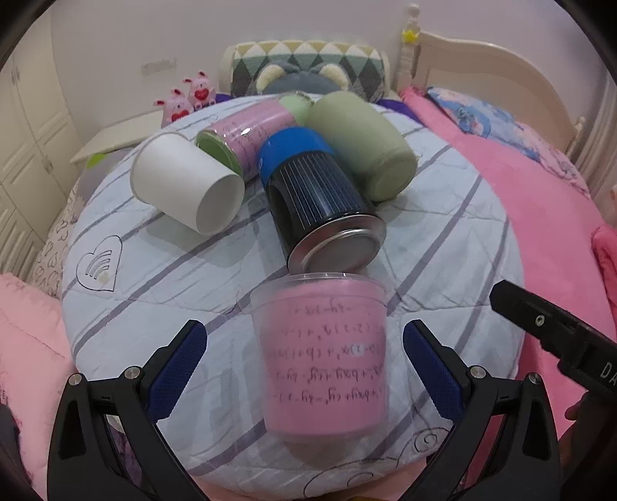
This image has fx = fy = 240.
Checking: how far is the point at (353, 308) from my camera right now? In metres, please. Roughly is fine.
Around 0.09 metres.

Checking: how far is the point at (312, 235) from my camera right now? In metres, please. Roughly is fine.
Around 0.12 metres.

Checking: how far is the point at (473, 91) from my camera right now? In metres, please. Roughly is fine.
Around 0.83 metres.

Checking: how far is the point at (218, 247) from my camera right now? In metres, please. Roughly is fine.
Around 0.18 metres.

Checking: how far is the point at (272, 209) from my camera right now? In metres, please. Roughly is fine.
Around 0.16 metres.

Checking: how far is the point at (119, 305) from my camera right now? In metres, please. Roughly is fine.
Around 0.14 metres.

